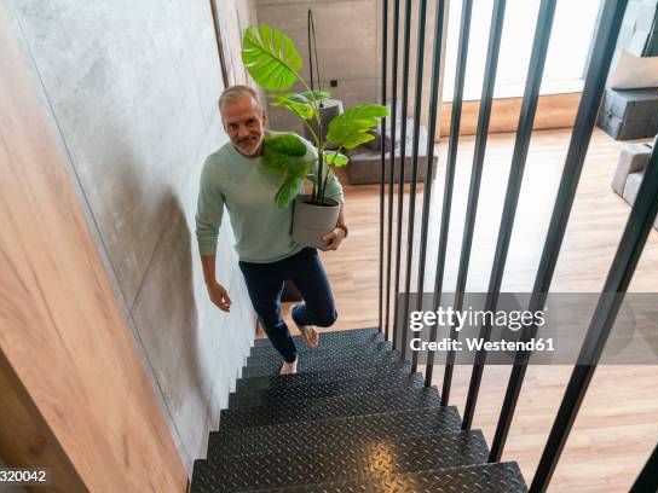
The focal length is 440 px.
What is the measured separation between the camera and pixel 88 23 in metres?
1.12

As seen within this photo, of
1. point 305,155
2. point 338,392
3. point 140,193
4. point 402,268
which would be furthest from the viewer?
point 402,268

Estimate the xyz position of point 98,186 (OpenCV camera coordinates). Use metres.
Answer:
(-0.57, -0.15, 1.10)

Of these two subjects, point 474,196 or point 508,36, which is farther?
point 508,36

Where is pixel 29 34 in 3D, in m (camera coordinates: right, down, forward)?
(-0.59, -0.42, 0.87)

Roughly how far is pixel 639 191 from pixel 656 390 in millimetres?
2804

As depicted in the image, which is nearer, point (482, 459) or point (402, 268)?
point (482, 459)

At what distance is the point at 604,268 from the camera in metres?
3.82

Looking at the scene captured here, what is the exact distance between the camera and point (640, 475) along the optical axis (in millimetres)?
717

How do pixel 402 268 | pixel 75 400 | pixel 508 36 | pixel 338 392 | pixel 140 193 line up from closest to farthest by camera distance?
pixel 75 400 < pixel 140 193 < pixel 338 392 < pixel 402 268 < pixel 508 36

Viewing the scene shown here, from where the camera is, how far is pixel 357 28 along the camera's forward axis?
5.41 meters

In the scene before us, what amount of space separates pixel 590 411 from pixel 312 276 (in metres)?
1.93

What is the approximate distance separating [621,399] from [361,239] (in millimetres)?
2487

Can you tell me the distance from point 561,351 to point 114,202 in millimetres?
3066

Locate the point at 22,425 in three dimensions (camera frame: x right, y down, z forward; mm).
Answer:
(-507, 297, 733)

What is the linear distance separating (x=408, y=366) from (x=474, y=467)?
102 centimetres

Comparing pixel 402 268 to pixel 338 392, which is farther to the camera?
pixel 402 268

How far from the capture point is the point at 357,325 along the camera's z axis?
3488mm

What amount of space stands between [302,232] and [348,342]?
4.01 feet

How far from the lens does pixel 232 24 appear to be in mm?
3701

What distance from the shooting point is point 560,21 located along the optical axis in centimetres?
615

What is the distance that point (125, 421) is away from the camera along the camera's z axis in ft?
3.31

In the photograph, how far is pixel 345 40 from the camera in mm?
5481
